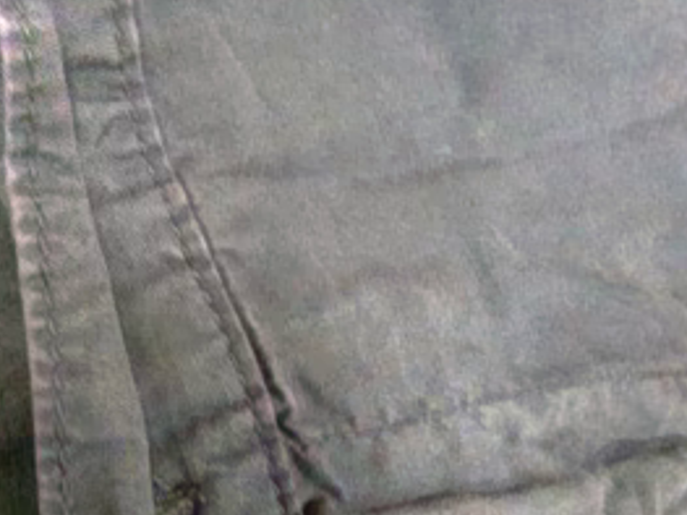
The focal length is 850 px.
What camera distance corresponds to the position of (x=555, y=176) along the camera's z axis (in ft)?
0.582

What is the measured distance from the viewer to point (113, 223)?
11.0cm

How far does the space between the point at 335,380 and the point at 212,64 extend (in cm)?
5.0

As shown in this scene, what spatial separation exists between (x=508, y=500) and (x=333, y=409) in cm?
3.5

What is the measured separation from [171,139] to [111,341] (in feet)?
0.099

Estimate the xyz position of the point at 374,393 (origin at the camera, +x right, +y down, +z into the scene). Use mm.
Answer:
(4, 21, 132)

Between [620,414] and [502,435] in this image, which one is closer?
[502,435]

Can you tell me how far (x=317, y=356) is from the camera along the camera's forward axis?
4.99 inches

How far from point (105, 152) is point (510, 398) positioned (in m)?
0.081

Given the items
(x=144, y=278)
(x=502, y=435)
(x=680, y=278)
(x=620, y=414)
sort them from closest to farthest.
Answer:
1. (x=144, y=278)
2. (x=502, y=435)
3. (x=620, y=414)
4. (x=680, y=278)

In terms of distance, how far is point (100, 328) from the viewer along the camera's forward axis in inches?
4.18

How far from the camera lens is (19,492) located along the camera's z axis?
0.328 feet

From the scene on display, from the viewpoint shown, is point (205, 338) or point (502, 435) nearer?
point (205, 338)

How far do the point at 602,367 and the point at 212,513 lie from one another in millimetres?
87

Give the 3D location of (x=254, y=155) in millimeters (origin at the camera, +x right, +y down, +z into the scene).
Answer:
(-14, -15, 128)

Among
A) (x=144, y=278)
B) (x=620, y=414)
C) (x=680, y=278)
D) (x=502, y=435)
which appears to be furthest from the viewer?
(x=680, y=278)

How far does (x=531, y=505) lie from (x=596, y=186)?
0.231 feet

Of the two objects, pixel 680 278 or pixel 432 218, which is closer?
pixel 432 218

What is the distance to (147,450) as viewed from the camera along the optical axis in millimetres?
107

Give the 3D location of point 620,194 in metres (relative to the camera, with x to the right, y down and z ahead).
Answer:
(0.054, -0.012, 0.187)

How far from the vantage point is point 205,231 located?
0.119 meters

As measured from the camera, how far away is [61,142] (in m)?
0.105

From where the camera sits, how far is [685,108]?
199mm
